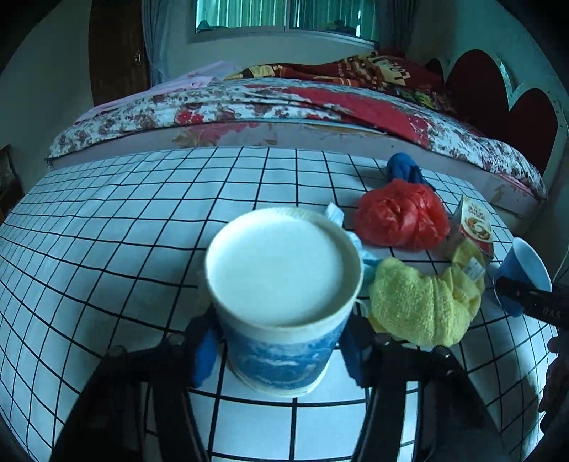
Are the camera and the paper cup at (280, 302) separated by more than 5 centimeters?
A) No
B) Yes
B
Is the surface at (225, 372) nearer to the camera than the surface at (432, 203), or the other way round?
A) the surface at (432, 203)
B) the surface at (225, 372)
B
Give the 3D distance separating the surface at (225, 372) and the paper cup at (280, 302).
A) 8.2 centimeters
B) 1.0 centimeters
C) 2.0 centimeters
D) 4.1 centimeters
A
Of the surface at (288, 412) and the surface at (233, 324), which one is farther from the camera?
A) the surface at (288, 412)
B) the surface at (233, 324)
A
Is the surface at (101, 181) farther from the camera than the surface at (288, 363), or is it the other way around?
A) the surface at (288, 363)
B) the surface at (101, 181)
B
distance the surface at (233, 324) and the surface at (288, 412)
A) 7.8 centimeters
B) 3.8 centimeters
A
